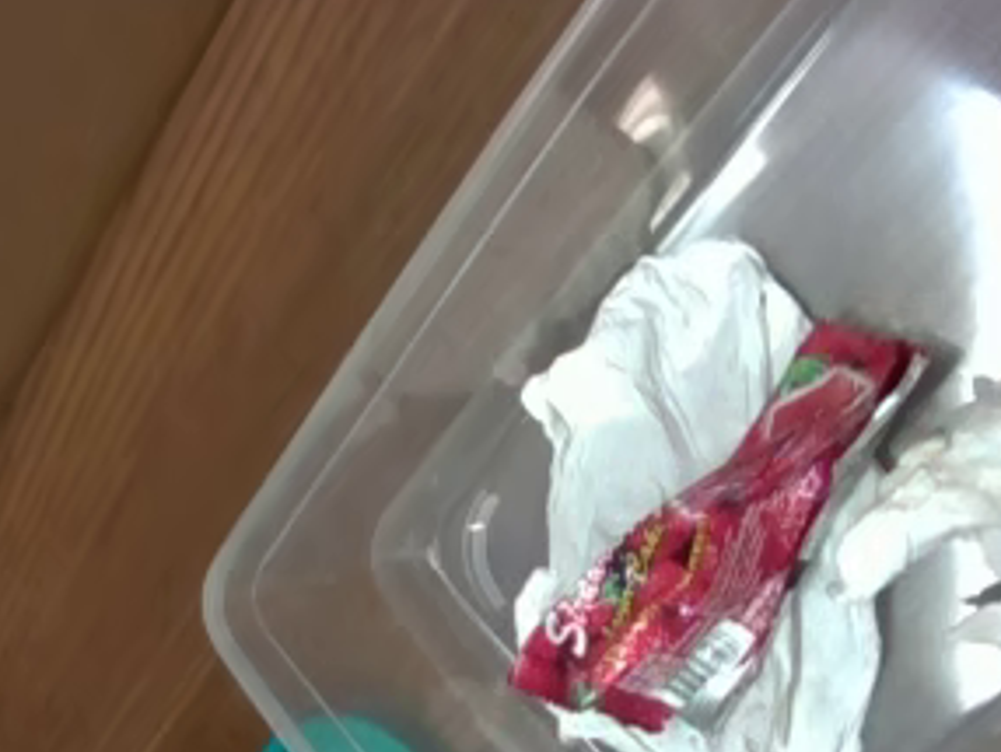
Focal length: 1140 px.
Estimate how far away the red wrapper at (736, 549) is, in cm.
30.5
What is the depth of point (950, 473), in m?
0.281
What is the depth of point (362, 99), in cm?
40.0
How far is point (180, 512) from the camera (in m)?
0.471
